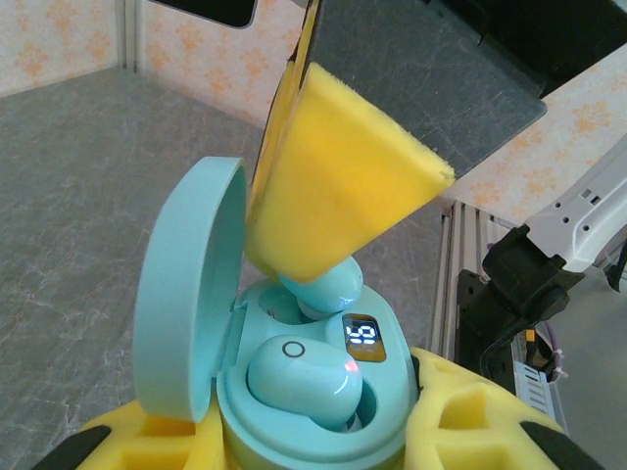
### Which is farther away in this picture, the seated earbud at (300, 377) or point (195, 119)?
Point (195, 119) is farther.

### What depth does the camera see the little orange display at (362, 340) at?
Close to 83 mm.

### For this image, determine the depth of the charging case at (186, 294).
About 54 mm from the camera.

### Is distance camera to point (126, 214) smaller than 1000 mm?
Yes.

